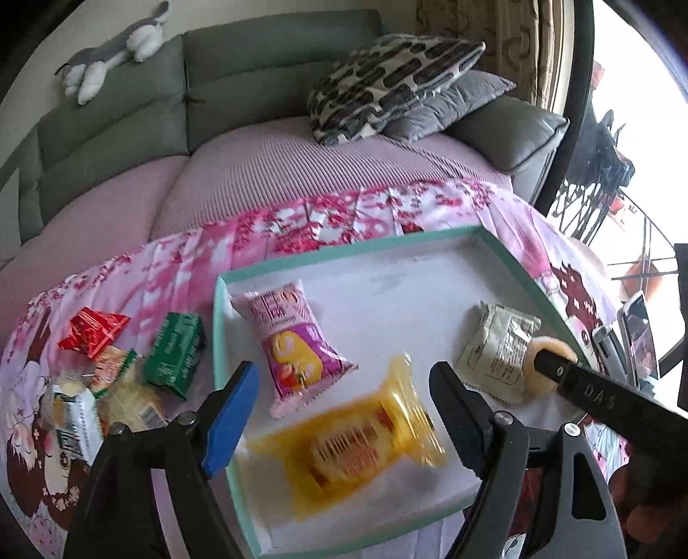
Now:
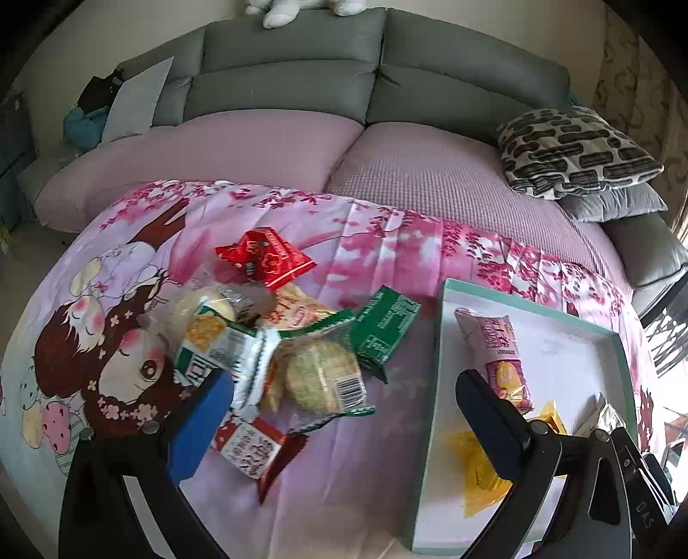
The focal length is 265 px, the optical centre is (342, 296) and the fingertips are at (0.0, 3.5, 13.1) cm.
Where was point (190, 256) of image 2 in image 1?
[57, 356]
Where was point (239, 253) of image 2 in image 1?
[75, 338]
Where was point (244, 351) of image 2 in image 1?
[73, 416]
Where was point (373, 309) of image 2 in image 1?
[162, 338]
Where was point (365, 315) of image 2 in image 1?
[156, 347]
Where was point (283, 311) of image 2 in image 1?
[99, 373]
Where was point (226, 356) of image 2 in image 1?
[69, 423]
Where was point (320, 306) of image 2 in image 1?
[122, 356]
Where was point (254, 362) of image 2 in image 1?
[82, 421]
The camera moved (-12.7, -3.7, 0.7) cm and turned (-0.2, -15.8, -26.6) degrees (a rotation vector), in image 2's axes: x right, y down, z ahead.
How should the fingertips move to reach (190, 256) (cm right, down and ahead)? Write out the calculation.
Match in image 1: (57, 356)
Lens distortion: too large to triangulate
Estimated depth ~ 26.5 cm
Right of the camera ~ -17.5 cm
Down from the camera ~ -4.6 cm
Offset = (right, down, depth) - fingertips = (-17.5, -4.6, 26.5) - (0.0, 3.5, 13.1) = (-17.5, -8.1, 13.4) cm
Would the fingertips close on that exact spot? no
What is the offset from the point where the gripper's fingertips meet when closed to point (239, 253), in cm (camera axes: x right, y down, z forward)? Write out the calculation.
Match in image 1: (75, 338)
Lens distortion: too large to triangulate
Estimated depth ~ 22.8 cm
Right of the camera ~ -9.5 cm
Down from the camera ~ -3.9 cm
Offset = (right, down, depth) - fingertips = (-9.5, -3.9, 22.8) - (0.0, 3.5, 13.1) = (-9.5, -7.4, 9.7) cm
Would the fingertips close on that exact spot? no
